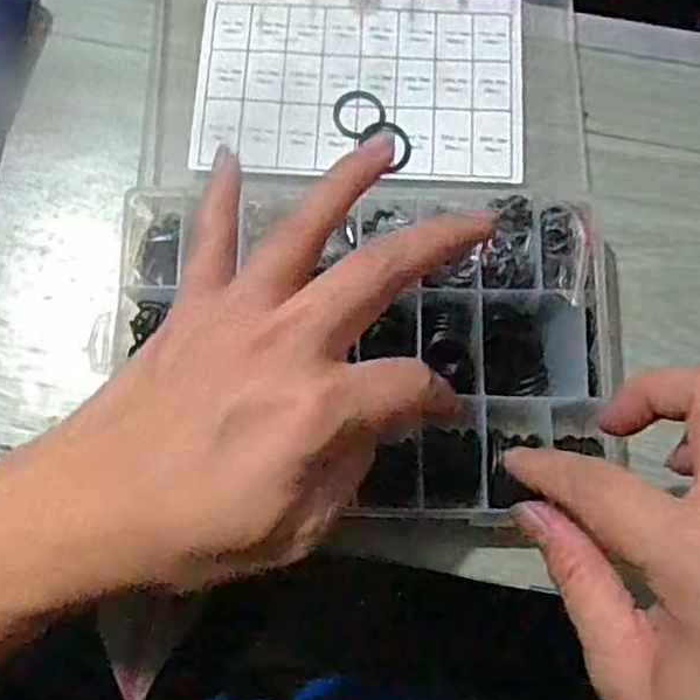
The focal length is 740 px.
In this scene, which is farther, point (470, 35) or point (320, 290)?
point (470, 35)

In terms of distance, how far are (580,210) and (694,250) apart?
2.62 inches

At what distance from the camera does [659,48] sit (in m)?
0.365

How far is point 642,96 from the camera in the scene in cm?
35.3

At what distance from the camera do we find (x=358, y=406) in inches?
8.34

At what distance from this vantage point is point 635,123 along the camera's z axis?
0.349 metres

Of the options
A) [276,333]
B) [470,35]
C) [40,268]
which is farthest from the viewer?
[470,35]

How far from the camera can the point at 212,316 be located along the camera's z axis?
223 mm

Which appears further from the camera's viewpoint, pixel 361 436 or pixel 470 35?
pixel 470 35

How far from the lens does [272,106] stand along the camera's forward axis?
34.2 cm

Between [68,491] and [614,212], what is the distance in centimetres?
25.8

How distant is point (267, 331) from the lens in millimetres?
214

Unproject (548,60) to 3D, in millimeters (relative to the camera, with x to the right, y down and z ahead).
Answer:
(93, -136, 352)

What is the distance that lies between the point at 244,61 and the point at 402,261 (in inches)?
7.03

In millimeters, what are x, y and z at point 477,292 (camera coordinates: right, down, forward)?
(50, -22, 291)

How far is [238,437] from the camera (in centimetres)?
20.2

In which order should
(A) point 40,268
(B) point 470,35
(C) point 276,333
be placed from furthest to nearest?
(B) point 470,35 → (A) point 40,268 → (C) point 276,333

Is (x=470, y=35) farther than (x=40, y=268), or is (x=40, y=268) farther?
(x=470, y=35)

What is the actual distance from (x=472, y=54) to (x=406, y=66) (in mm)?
32

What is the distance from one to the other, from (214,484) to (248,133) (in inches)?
7.54

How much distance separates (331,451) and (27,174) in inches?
8.47

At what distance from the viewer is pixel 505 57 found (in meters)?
0.350

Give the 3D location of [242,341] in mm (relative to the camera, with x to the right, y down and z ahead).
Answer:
(-31, -2, 214)
